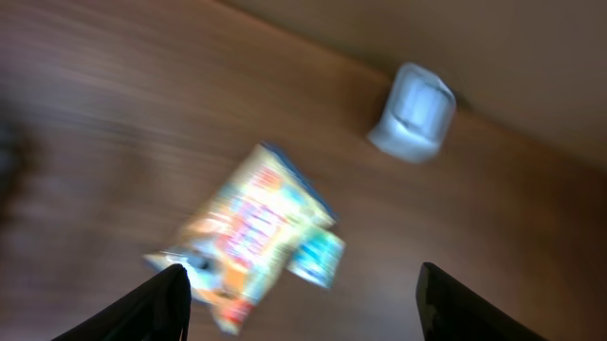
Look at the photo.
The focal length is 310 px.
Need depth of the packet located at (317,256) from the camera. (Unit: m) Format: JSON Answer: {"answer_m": 0.443}
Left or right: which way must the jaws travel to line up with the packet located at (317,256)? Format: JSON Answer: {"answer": "right"}
